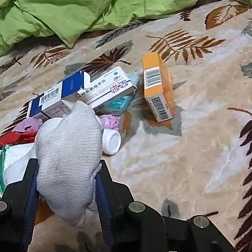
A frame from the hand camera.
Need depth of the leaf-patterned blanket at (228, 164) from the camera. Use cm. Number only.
20.4
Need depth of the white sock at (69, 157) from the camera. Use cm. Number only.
10.7
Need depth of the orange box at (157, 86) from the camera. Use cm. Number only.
25.8
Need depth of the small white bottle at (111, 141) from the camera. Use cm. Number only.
25.1
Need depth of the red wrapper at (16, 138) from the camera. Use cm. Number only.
25.8
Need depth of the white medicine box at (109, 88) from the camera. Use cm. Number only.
30.8
